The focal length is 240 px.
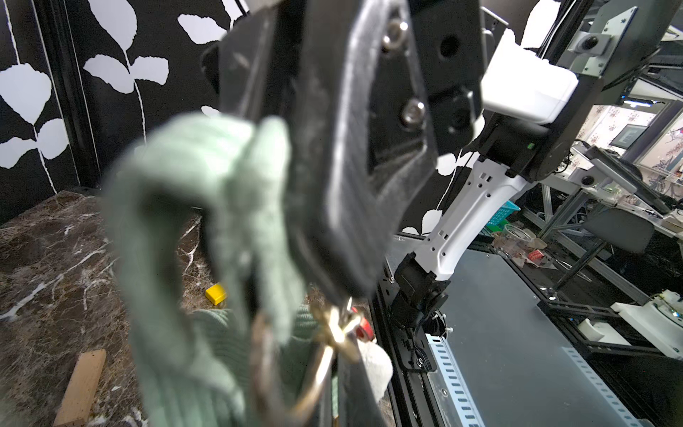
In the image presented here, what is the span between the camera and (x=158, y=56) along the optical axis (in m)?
0.51

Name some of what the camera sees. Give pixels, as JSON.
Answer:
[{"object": "gold metal ring", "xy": [325, 365]}]

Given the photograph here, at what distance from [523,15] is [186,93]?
2.522ft

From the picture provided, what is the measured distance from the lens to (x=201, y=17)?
0.48 metres

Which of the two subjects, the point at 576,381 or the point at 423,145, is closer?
the point at 423,145

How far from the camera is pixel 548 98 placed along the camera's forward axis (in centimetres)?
24.4

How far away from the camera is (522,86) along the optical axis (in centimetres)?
22.3

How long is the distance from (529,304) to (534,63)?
2.270ft

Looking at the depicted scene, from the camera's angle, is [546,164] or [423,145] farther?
[546,164]

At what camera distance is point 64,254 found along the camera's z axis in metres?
0.42

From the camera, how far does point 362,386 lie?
68 millimetres

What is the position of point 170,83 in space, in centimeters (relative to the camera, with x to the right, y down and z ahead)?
(-36.8, -25.9, 53.5)

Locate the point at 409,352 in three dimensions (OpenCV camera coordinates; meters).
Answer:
(0.138, 0.251, 0.442)

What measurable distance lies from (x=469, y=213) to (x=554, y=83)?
0.571 feet

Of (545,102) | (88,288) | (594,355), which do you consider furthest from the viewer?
(594,355)

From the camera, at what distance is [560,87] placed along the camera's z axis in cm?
24.4

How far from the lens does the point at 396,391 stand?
0.40m

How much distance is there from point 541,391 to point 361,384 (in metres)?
0.62
